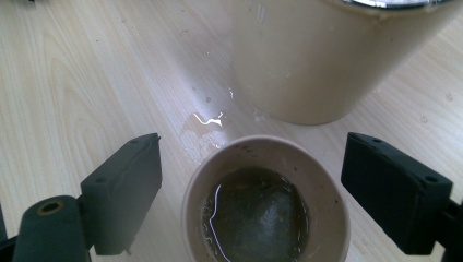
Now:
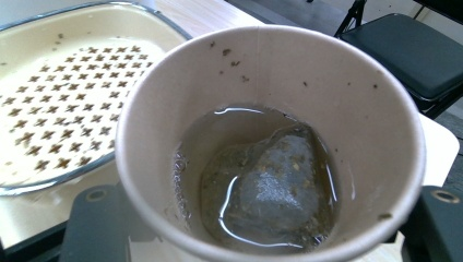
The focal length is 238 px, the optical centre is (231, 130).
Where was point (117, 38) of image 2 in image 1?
out of view
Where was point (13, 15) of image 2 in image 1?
out of view
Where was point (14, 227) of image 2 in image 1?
[200, 99]
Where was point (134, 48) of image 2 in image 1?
out of view
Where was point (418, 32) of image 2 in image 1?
out of view
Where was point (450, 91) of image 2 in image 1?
out of view
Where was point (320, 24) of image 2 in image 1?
out of view
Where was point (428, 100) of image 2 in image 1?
out of view
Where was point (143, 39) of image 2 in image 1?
out of view
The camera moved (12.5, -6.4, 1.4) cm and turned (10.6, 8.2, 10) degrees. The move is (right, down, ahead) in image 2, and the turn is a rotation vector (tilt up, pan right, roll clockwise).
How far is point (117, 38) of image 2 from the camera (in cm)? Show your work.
In image 1: out of view, so can't triangulate
Depth ≈ 19.9 cm
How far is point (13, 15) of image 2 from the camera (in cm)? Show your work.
In image 1: out of view, so can't triangulate
Depth ≈ 23.1 cm
